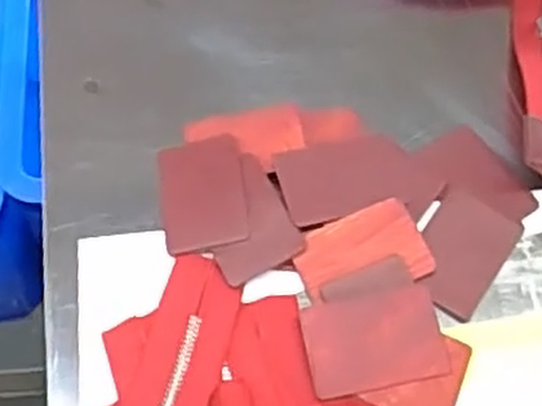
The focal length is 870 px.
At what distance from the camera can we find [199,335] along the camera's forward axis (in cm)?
34.0

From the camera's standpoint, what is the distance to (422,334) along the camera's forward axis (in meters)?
0.339

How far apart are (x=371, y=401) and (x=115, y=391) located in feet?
0.314

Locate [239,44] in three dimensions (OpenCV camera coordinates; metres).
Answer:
(-0.015, -0.076, 0.414)

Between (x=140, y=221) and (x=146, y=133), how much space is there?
4.4 cm

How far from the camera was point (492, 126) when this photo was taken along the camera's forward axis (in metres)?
0.391

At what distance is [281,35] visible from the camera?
0.416 m

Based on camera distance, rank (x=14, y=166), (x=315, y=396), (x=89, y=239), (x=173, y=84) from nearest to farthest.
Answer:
(x=315, y=396) < (x=89, y=239) < (x=173, y=84) < (x=14, y=166)

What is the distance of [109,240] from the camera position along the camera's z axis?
362mm

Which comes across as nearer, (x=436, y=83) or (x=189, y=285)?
(x=189, y=285)

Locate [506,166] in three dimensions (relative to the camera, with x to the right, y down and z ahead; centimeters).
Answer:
(10.3, -1.6, 38.0)

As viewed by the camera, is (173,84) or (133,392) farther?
(173,84)

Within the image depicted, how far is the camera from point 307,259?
1.160 feet

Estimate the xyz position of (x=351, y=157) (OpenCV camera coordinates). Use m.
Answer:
(0.035, -0.020, 0.379)

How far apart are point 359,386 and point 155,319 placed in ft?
0.273

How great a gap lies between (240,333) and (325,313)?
0.111 ft

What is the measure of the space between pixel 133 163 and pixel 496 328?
0.167 metres

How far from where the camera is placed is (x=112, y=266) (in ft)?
1.171

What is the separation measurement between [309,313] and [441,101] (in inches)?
4.91

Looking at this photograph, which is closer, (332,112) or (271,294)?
(271,294)

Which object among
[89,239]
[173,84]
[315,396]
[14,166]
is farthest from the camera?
[14,166]

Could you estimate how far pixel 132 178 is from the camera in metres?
0.377

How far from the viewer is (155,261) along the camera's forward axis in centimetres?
35.8
